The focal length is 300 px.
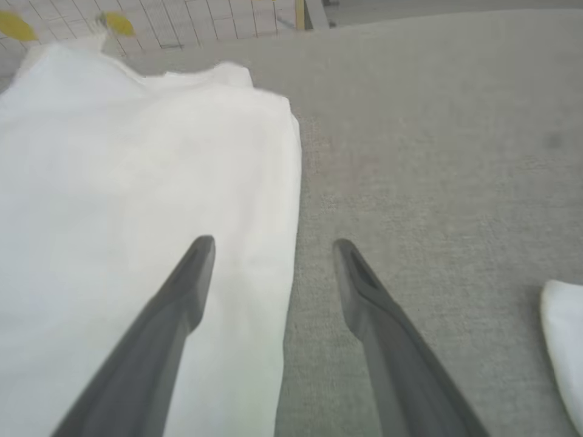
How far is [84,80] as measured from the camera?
0.21 metres

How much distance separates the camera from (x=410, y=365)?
0.07 metres

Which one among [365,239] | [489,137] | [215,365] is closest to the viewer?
[215,365]

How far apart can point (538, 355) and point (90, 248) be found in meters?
0.22

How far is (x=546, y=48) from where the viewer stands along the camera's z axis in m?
0.24

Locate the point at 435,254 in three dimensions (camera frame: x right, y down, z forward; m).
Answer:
(0.072, 0.018, 0.158)

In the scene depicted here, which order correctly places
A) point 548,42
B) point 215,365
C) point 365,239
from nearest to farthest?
point 215,365, point 365,239, point 548,42

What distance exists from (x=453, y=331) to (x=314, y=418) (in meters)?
0.07

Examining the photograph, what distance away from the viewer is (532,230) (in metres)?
0.16

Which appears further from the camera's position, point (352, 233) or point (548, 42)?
point (548, 42)

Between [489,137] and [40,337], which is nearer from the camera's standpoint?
[40,337]

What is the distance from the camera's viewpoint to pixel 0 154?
0.18m

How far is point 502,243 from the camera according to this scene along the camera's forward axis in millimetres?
160

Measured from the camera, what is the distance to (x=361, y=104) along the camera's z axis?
21.1 cm

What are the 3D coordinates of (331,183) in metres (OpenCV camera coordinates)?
(0.024, -0.020, 0.179)

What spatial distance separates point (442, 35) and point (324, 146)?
0.15 m

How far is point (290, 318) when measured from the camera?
0.14m

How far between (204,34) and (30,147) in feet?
2.19

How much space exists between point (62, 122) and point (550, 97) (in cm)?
32.4

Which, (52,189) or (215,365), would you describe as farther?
(52,189)

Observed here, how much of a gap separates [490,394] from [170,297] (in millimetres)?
138

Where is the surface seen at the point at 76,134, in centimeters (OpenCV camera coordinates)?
(-13.0, -5.1, 16.8)

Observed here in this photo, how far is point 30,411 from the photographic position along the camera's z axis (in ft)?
0.40
